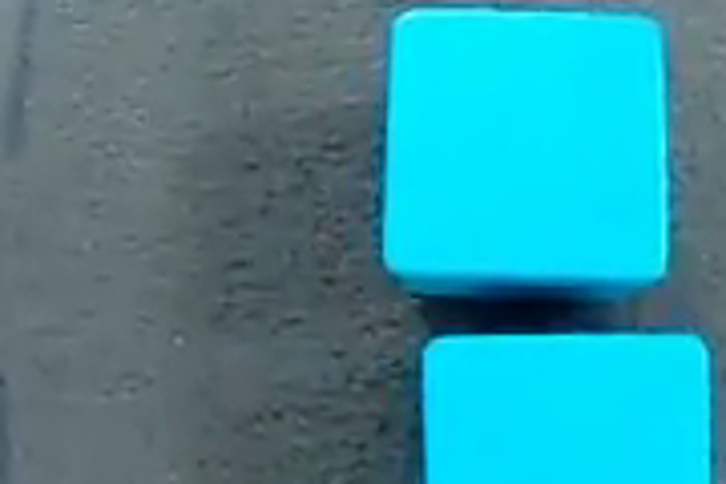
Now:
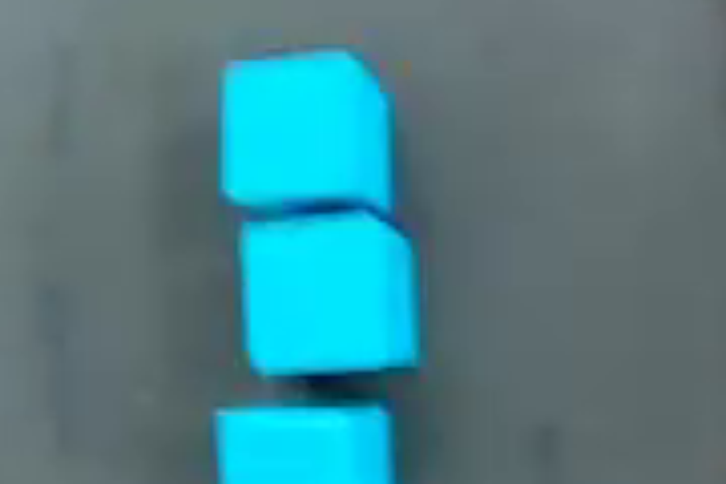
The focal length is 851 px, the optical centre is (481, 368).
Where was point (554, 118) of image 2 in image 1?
out of view
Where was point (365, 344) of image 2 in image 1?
out of view
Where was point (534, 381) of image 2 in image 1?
out of view
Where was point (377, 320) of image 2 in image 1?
out of view
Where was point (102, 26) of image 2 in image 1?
out of view
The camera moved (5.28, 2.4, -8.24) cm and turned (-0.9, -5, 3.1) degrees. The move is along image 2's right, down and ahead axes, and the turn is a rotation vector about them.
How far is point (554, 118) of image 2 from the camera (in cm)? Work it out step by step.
In image 1: out of view, so can't triangulate
Depth by eye: about 19.4 cm
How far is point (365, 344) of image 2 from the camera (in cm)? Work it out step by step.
In image 1: out of view, so can't triangulate
Depth by eye: about 17.0 cm
